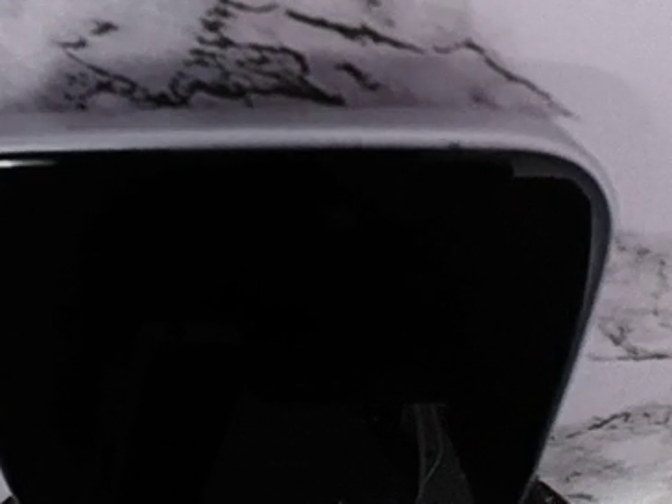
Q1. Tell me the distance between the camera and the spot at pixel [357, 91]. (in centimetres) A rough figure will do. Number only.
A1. 6

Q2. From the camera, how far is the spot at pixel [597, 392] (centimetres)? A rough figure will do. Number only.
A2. 9

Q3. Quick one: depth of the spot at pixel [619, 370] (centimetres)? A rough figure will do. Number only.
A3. 9

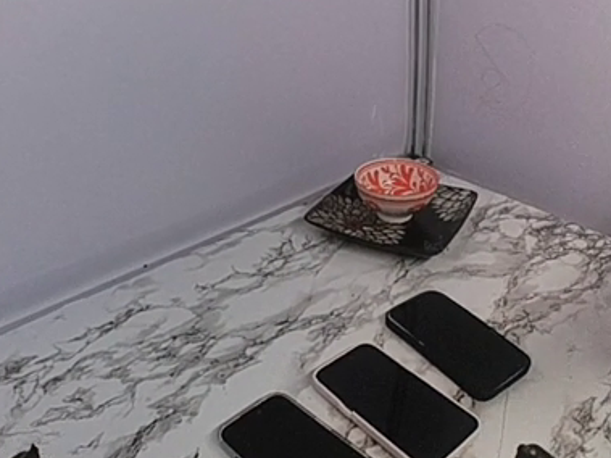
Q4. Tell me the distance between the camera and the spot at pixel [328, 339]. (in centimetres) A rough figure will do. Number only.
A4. 55

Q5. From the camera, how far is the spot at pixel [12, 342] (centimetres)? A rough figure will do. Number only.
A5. 54

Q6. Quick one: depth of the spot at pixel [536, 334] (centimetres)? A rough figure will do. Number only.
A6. 53

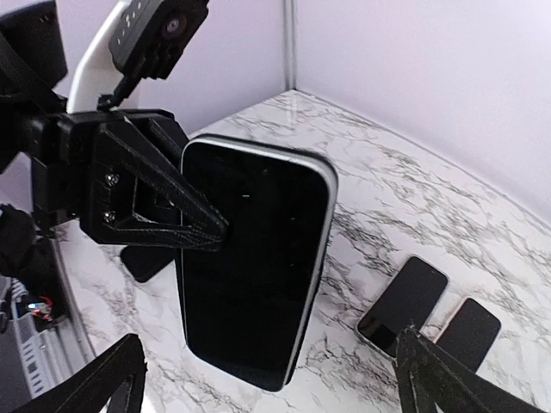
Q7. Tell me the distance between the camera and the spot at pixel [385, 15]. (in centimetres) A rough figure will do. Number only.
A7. 51

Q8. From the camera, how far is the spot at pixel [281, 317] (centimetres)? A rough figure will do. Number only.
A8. 14

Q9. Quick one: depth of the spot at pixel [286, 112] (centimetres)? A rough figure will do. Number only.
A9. 72

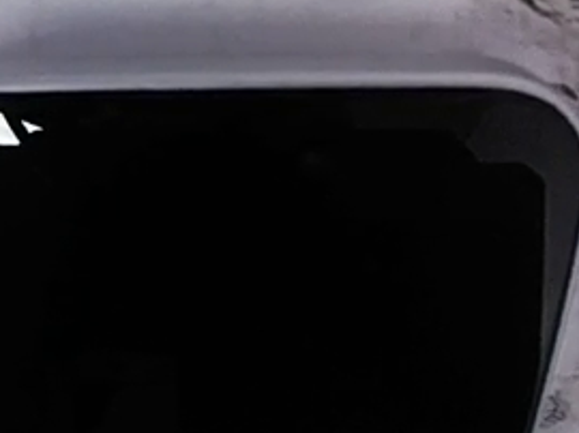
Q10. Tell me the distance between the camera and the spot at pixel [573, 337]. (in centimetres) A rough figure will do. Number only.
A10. 9

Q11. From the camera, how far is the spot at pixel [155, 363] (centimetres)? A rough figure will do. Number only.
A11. 8

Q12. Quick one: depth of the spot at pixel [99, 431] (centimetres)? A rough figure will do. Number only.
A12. 8

